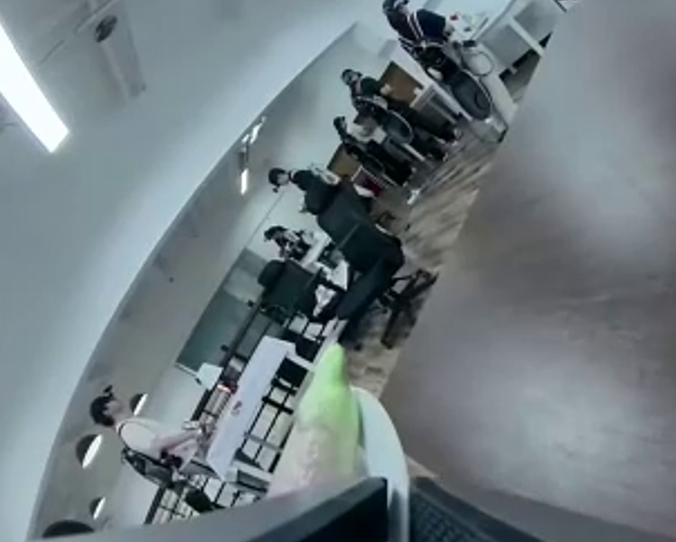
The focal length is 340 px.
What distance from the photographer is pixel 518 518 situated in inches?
2.38

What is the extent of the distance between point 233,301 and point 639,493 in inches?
196.47

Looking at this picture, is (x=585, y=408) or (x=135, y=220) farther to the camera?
(x=135, y=220)

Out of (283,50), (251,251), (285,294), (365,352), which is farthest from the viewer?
(251,251)

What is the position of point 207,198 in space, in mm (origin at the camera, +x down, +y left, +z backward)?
(-1032, 1843, -4783)

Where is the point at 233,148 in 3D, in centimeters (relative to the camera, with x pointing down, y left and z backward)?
(-147.4, 127.1, -409.3)

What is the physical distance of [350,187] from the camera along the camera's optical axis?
7.928 feet

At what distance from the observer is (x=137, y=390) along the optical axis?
14.693 feet

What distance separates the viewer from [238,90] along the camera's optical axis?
3.991 m

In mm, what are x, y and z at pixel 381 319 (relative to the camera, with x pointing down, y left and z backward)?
(422, -378, -2943)

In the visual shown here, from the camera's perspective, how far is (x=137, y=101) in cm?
358.4

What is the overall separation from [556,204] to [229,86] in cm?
450.9

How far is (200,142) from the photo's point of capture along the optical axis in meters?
3.878

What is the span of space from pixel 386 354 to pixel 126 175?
343.5 centimetres

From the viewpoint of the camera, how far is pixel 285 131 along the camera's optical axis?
5.027 meters

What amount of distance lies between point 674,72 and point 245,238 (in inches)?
200.24

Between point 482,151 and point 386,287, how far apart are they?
1945 mm

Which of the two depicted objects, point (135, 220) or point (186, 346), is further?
point (186, 346)

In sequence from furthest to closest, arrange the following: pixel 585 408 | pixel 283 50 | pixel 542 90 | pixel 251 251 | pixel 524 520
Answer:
1. pixel 251 251
2. pixel 283 50
3. pixel 542 90
4. pixel 585 408
5. pixel 524 520

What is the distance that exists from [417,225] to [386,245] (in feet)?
5.287

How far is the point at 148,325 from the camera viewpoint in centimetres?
449.9

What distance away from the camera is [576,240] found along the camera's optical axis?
26.4cm

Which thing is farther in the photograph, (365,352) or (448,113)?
(448,113)
